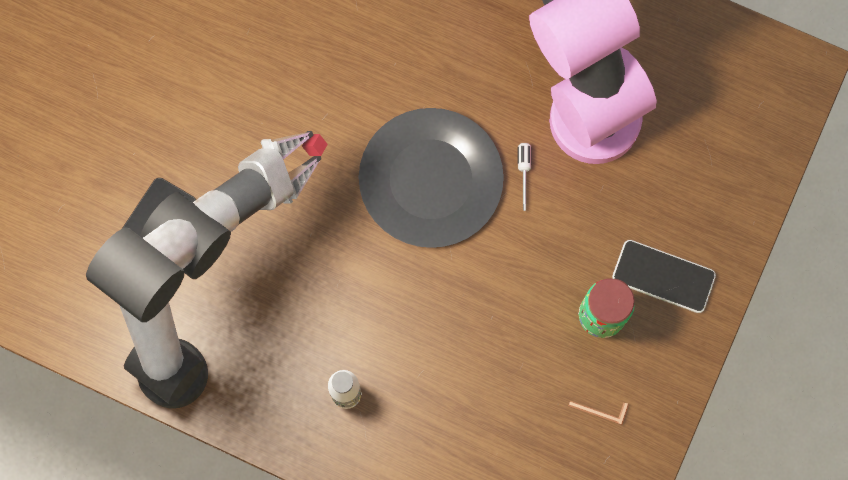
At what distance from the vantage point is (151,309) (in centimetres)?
177.4

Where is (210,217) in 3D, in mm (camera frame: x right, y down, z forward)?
(-272, -29, 1937)

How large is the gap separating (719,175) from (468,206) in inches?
15.52

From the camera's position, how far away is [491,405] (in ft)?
7.488

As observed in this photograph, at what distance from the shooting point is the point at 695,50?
7.913 feet

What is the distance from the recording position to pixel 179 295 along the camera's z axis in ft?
7.603

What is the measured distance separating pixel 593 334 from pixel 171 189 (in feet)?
2.240

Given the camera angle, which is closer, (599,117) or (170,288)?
(170,288)

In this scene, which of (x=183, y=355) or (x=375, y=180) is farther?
(x=375, y=180)

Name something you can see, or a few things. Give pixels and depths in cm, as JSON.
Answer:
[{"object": "hex key", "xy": [602, 414], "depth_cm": 227.3}, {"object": "phone", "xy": [664, 276], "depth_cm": 232.0}]

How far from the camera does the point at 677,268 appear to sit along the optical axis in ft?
7.622

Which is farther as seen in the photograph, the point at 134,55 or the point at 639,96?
the point at 134,55

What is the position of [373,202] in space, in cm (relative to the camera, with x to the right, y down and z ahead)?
(-7.8, -5.8, 233.8)

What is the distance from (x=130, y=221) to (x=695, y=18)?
37.17 inches

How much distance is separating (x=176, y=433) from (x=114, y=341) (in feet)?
2.821

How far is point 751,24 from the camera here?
242.2cm

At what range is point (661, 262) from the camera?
2325 millimetres

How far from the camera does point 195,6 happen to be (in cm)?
242.4
